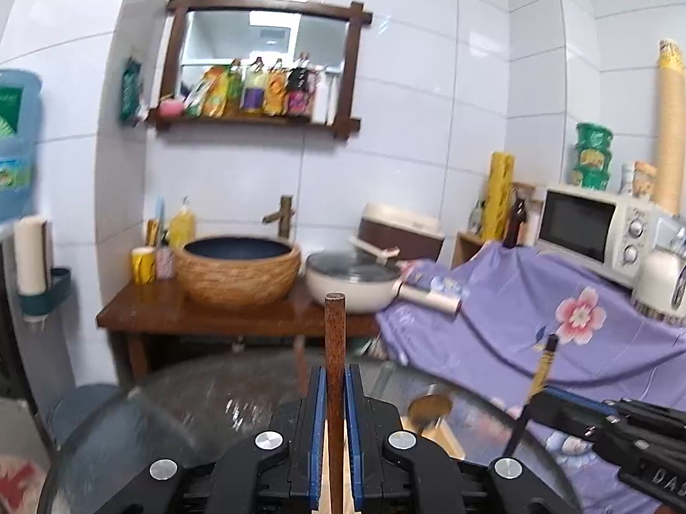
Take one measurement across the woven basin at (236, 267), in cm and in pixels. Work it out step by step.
Actual span ~ 36.8 cm
Edges: (174, 276), (300, 267)
Apparent span = sqrt((300 - 174)**2 + (276 - 267)**2) = 126 px
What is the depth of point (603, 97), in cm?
95.2
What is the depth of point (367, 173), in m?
1.269
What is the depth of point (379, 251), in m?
1.004
